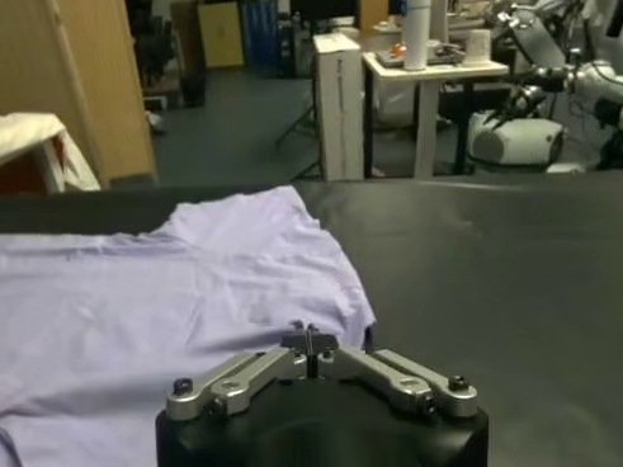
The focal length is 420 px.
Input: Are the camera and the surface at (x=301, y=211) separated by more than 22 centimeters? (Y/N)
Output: Y
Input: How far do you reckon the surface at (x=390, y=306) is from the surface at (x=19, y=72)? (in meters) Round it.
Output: About 2.35 meters
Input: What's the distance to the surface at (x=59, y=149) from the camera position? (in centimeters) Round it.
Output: About 117 centimeters
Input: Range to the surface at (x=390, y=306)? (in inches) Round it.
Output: About 13 inches
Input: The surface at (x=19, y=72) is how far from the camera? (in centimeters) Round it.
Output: About 195 centimeters
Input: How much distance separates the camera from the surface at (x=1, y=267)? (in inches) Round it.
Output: About 16 inches
